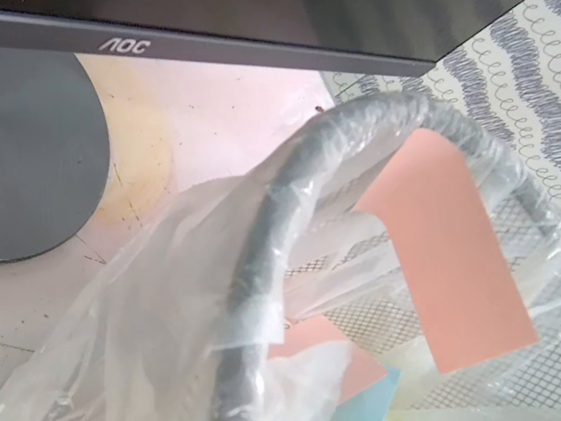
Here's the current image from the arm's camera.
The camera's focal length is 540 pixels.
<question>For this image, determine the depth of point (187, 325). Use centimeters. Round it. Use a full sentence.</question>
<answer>Point (187, 325) is at a depth of 11 centimetres.</answer>
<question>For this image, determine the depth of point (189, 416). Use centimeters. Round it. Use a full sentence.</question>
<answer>Point (189, 416) is at a depth of 10 centimetres.</answer>
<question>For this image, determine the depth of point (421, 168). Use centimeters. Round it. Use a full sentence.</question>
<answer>Point (421, 168) is at a depth of 22 centimetres.</answer>
